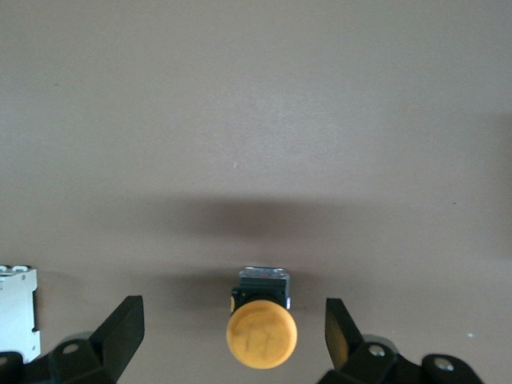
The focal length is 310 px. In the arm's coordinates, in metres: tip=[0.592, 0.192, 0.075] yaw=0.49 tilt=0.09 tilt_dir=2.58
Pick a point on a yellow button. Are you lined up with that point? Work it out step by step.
Yellow button: pixel (262, 332)
Where the gripper would land: (245, 274)
Error right in the image ≈ 0.013 m
Error up in the image ≈ -0.017 m
Image right, in the arm's axes = (cos(yaw), sin(yaw)) = (cos(0.49), sin(0.49)) = (0.882, 0.471)
Image up, in the arm's axes = (-sin(yaw), cos(yaw)) = (-0.471, 0.882)
Move = error right * image right + error up * image up = 0.013 * (0.882, 0.471) + (-0.017) * (-0.471, 0.882) = (0.019, -0.009) m
New position = tip + move = (0.592, 0.192) + (0.019, -0.009) = (0.611, 0.183) m
Distance to move = sqrt(0.019^2 + (-0.009)^2) = 0.021 m
Lined up (within 0.02 m)? 0.021 >= 0.02, so no
